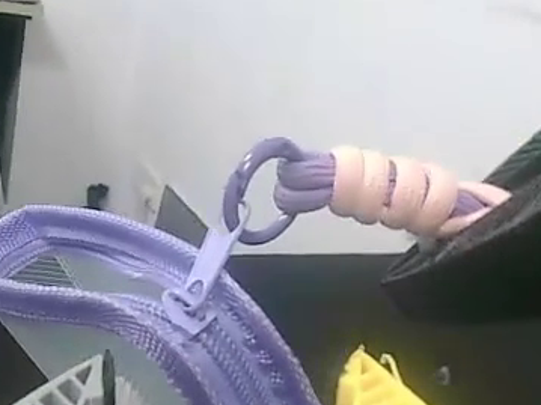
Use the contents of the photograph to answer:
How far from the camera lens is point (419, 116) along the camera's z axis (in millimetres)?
955

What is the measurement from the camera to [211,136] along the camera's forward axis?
1.347m

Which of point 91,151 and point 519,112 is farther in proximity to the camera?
point 91,151

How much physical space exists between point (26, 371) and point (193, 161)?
101.6 centimetres

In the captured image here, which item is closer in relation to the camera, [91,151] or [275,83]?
[275,83]

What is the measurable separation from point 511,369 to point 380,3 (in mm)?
582

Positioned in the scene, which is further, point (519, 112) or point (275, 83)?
point (275, 83)

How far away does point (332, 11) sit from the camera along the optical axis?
107.6cm

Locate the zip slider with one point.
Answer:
[195,303]

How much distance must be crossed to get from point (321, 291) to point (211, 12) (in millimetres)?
847

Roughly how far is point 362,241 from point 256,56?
39.2 centimetres

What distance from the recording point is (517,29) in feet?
2.775

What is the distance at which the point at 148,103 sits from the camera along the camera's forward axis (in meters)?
1.530

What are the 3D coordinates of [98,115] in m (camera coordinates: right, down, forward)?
(-0.420, -0.216, 1.660)

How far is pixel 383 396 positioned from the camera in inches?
4.65

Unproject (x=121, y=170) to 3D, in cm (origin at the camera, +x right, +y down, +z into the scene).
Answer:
(-36.0, -7.8, 163.6)

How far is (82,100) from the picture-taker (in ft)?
5.506

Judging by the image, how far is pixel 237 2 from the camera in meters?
1.262
